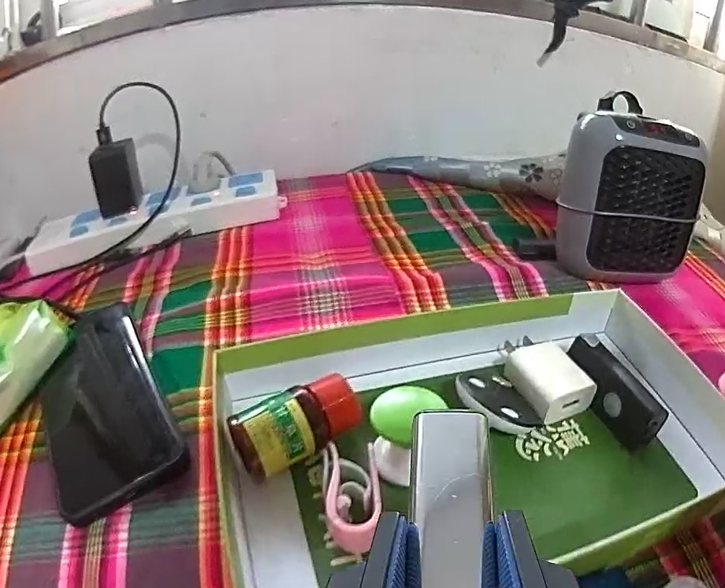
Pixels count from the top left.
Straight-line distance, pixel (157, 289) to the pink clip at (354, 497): 23.9 centimetres.
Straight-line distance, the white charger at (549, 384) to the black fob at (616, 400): 3.6 centimetres.
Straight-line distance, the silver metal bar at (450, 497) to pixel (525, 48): 53.5 centimetres.
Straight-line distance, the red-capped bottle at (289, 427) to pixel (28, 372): 17.8 centimetres.
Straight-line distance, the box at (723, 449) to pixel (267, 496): 22.8 centimetres.
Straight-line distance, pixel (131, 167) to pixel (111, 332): 19.1 centimetres.
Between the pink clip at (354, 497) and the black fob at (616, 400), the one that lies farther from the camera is the black fob.
